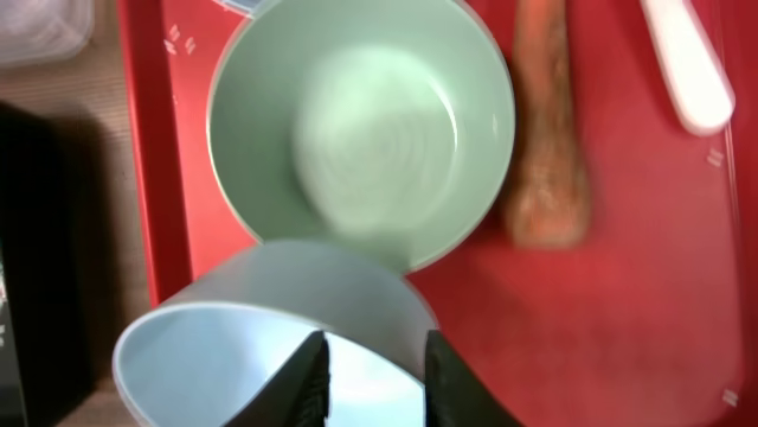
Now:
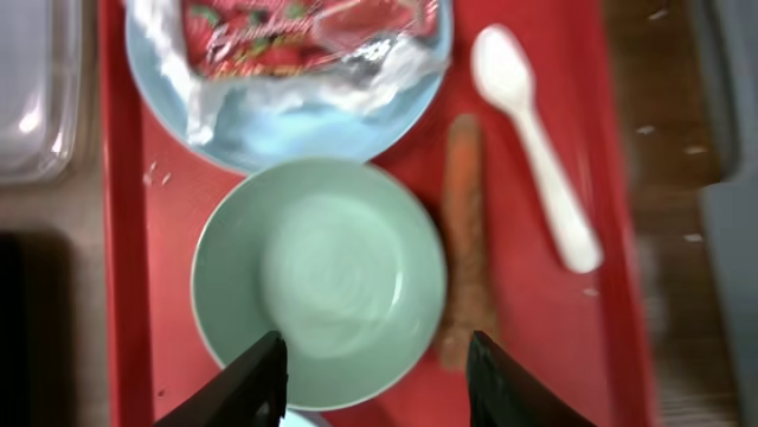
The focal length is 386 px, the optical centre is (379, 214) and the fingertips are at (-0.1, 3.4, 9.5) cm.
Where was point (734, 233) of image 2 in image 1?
out of view
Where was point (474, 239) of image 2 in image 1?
[558, 79]
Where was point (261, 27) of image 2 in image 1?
out of view
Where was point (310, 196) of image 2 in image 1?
[345, 49]
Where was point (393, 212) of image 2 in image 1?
[451, 57]
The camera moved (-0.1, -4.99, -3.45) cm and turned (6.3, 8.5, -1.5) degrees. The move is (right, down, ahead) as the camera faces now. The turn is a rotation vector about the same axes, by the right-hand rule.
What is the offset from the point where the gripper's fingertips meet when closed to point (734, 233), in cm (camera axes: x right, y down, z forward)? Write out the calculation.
In image 1: out of view, so can't triangulate
Depth: about 22.7 cm
Right of the camera: about 21.2 cm
Down from the camera: about 1.1 cm
Offset = (right, down, depth) - fingertips = (21.2, 1.1, 22.7) - (-0.1, 3.4, 9.5) = (21.3, -2.3, 13.2) cm
Between the fingers? no
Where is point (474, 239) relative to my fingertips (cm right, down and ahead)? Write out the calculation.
In image 1: (558, 79)
Lens distortion: small
Corrected for the turn = (558, 79) rotated by (-6.3, -8.5, 1.5) degrees = (491, 135)
Shift in y = 135 - 239 = -104 px
Pixels from centre = 135 - 214 = -79 px
Depth = (focal length * move down - pixels from centre * move ahead) / shift = (386 * (-4.99) - (-79) * (-3.45)) / (-104) = (-1926.14 - 272.55) / (-104) = -2198.69 / (-104) = 21.1 cm
Right of the camera = (x - centre x) * depth / focal length = (474 - 379) * 21.1 / 386 = 5.2 cm
Down from the camera = (y - centre y) * depth / focal length = (239 - 214) * 21.1 / 386 = 1.4 cm
Offset = (right, down, depth) - fingertips = (5.2, 1.4, 21.1) - (-0.1, 3.4, 9.5) = (5.3, -2.0, 11.6) cm
Between the fingers? no
